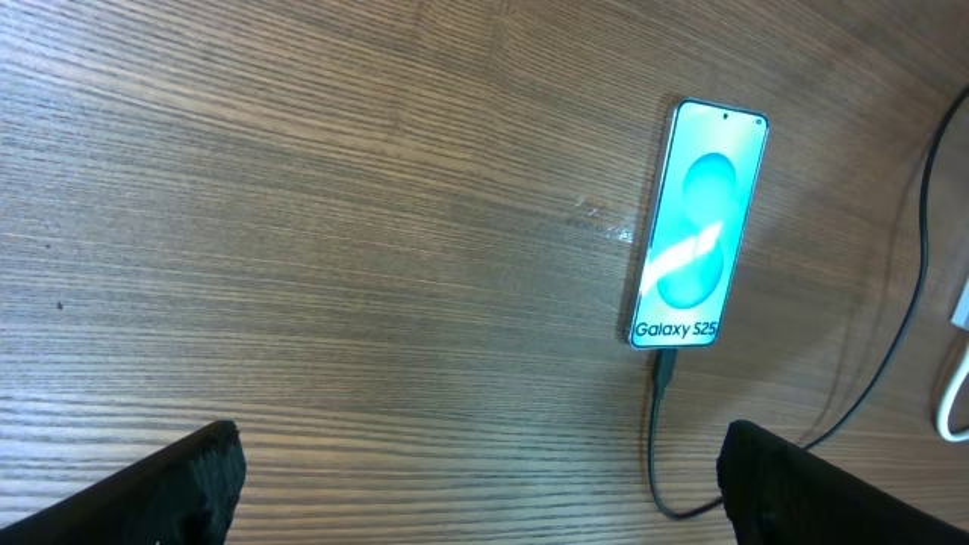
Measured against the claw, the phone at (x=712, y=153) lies right.
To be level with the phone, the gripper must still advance 8.2 inches.
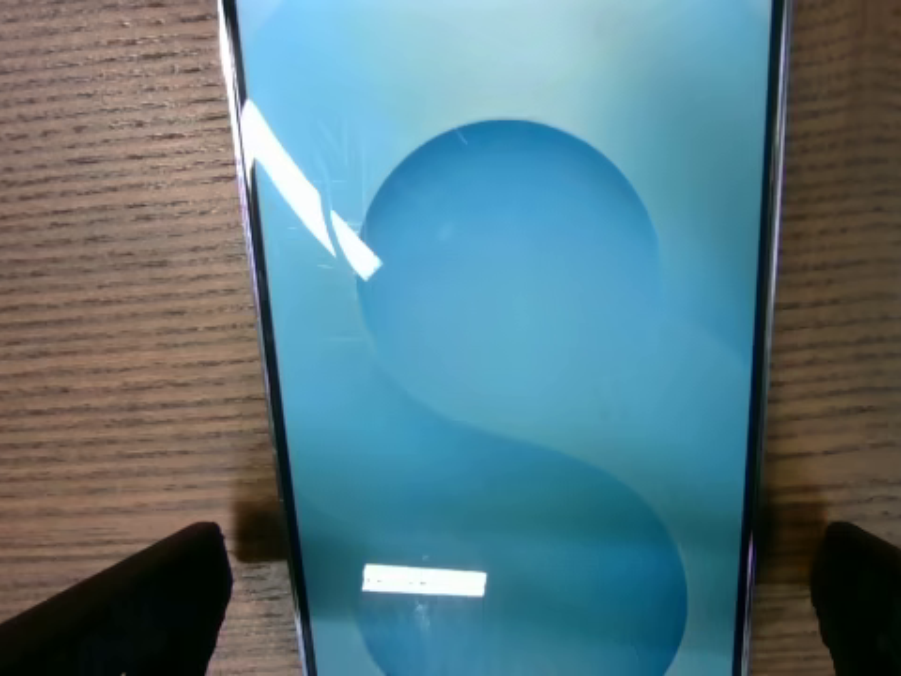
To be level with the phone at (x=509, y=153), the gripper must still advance 0.6 inches.
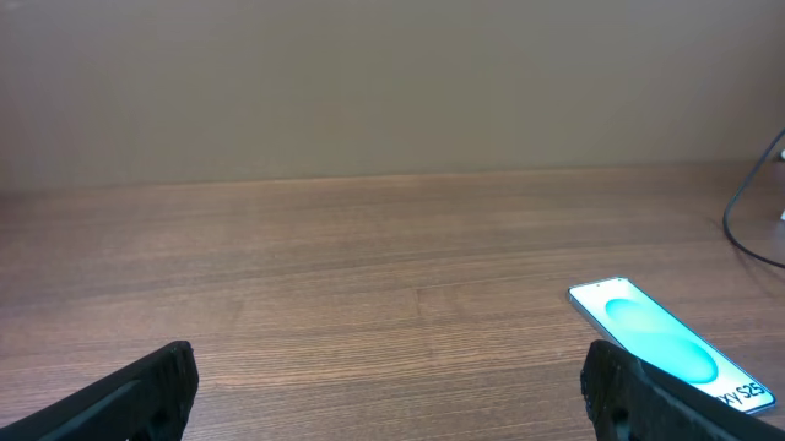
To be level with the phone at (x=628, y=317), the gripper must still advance 8.0 inches.
